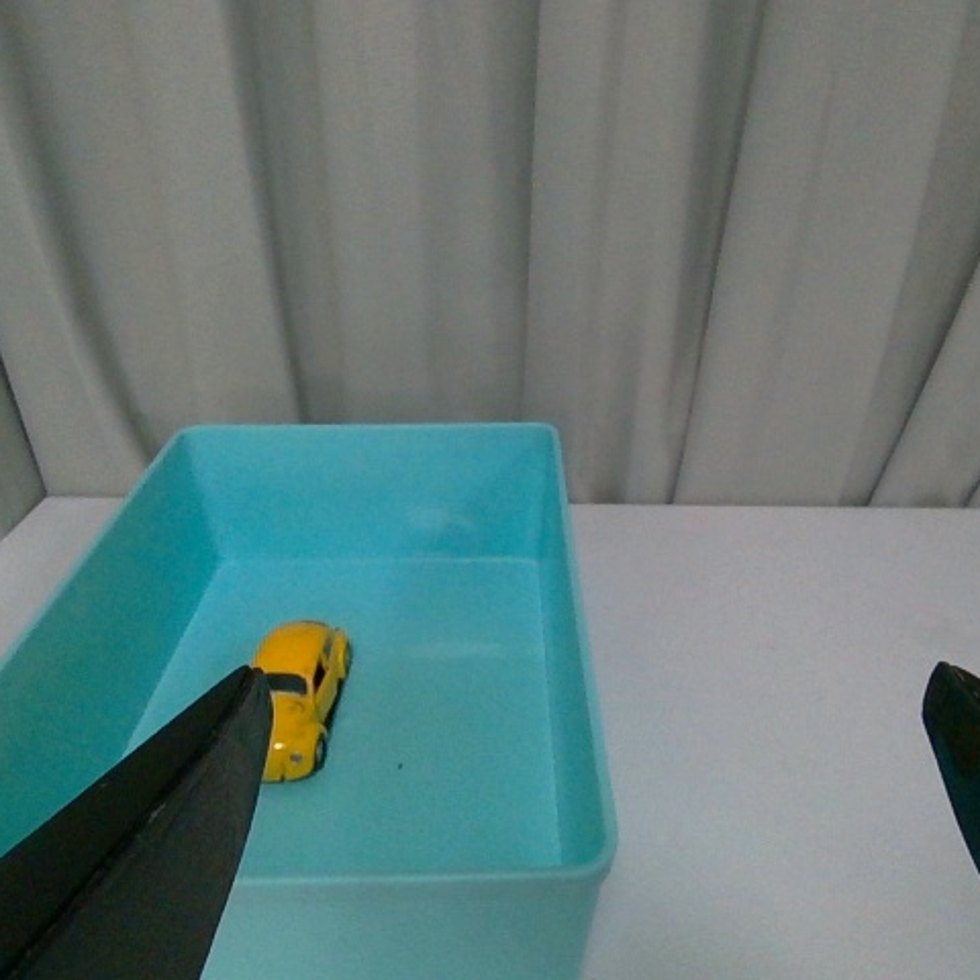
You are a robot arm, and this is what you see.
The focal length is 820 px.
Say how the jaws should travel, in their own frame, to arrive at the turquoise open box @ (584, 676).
1.8 cm right, 13.6 cm down, 15.0 cm forward
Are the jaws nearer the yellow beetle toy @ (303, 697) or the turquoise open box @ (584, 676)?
the turquoise open box
